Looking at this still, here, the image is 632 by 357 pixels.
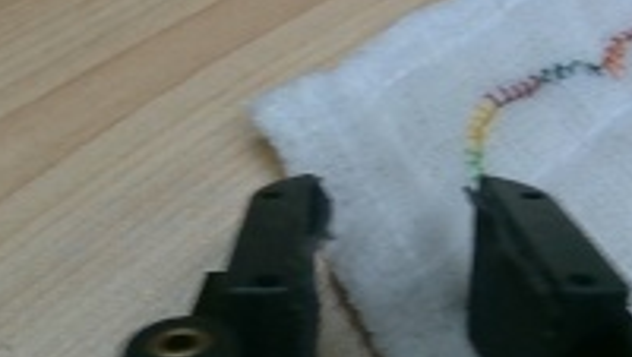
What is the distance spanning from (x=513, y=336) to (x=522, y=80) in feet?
0.228

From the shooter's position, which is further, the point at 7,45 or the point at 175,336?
the point at 7,45

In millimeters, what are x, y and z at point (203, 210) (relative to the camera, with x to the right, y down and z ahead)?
(-19, 6, 119)

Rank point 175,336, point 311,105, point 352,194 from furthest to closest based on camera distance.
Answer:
point 311,105 > point 352,194 > point 175,336

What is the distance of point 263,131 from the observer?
128 millimetres

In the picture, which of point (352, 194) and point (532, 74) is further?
point (532, 74)

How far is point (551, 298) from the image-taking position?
0.073 meters

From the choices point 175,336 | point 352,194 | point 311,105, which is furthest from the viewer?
point 311,105

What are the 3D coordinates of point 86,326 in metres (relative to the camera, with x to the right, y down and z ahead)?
(-0.036, 0.023, 0.107)

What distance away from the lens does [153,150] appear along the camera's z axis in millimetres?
126

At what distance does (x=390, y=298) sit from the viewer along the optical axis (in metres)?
0.099

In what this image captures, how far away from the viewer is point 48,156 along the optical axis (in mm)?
125

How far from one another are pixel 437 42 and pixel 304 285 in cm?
8.1

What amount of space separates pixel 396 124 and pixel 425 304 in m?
0.041

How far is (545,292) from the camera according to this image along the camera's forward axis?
74mm

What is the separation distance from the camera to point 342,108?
13.0 centimetres

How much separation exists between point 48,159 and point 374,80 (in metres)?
0.061

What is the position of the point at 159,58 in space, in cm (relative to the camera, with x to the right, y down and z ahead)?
(-3.0, -2.3, 13.8)

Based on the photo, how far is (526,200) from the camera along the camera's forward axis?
0.304ft

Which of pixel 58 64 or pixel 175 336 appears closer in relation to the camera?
pixel 175 336

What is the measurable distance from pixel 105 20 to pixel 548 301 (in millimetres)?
107

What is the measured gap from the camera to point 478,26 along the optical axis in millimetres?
144

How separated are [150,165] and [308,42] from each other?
41mm
